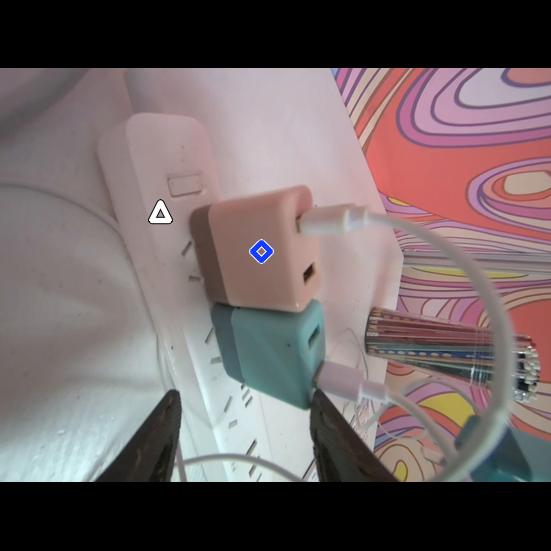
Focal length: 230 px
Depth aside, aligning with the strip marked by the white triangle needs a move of 32 mm left and 67 mm up.
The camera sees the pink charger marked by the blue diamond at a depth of 82 mm.
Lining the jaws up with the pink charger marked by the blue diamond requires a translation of 7 mm right and 57 mm up.
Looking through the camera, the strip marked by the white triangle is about 91 mm away.
